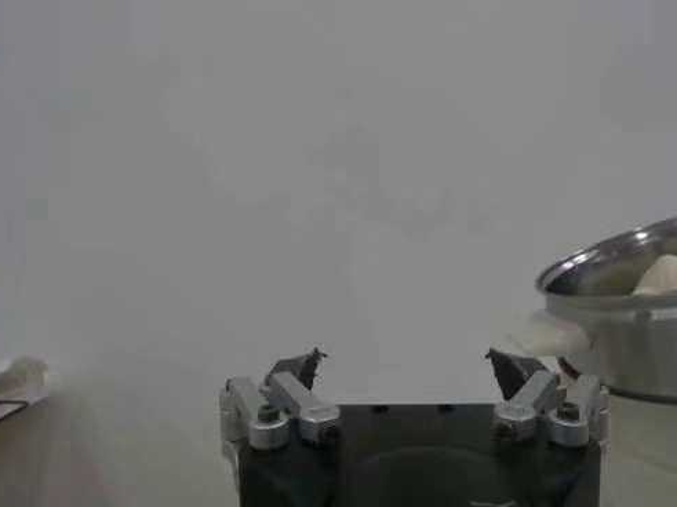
Operator: Please compute the straight-line distance between the point at (374, 291) and the point at (385, 131). I need it in cm. Reply in plain English.
Robot: approx 23.1 cm
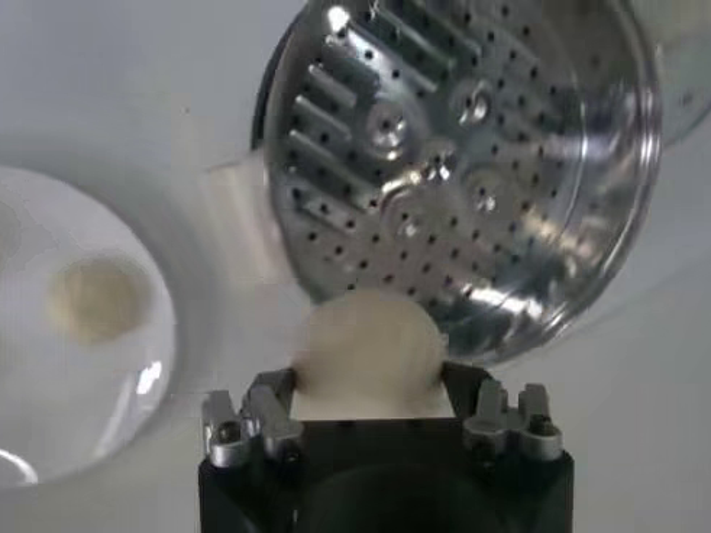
Operator: Please compute the straight-line distance between the point at (104, 71) and the point at (138, 187). I need it in cm. Reply in plain English.
Robot: approx 10.7 cm
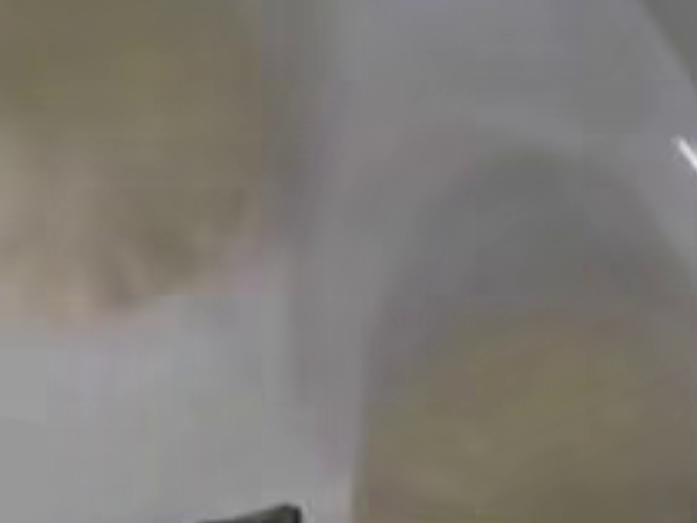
Operator: Please compute the straight-line distance between the point at (420, 92) and the point at (185, 289). I need it in cm. Reply in plain English.
Robot: approx 6.6 cm
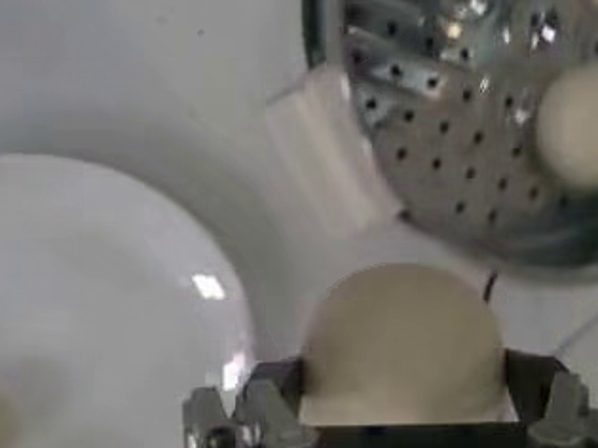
Operator: Please compute the straight-line distance between the point at (46, 169) and the point at (348, 86). I need it in cm. Reply in plain English.
Robot: approx 26.4 cm
